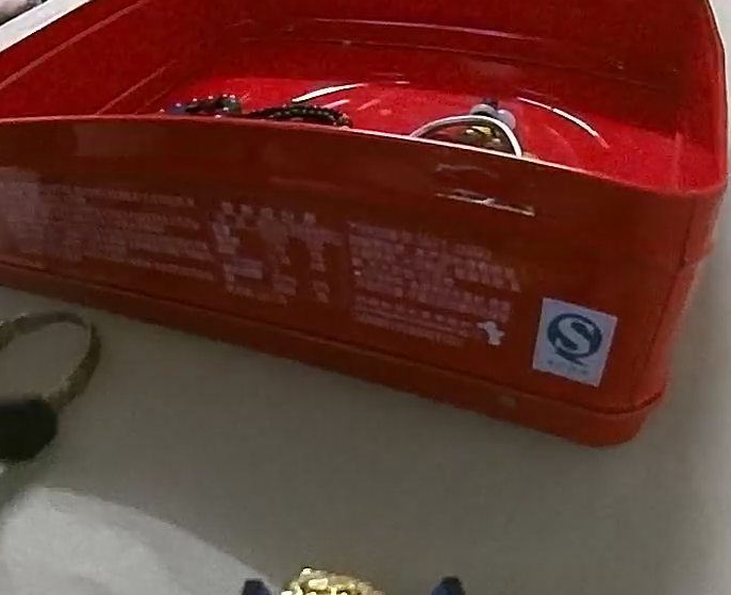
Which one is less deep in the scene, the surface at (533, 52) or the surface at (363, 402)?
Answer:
surface at (363, 402)
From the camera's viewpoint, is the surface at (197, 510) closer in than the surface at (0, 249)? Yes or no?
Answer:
yes
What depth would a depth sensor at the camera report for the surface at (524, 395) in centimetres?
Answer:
14.0
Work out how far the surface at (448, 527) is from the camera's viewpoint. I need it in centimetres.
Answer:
12.8
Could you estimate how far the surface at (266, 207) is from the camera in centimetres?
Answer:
13.8
